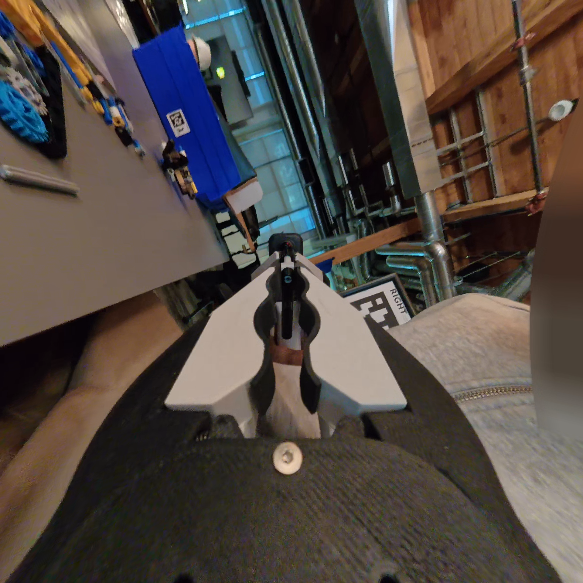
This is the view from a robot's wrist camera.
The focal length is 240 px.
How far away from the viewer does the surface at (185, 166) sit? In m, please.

0.358 metres.

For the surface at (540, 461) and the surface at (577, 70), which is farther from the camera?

The surface at (577, 70).

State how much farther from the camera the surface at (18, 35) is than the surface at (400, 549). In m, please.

0.093 metres.

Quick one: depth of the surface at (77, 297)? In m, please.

0.102 metres.

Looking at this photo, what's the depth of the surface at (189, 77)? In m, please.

0.453 metres.

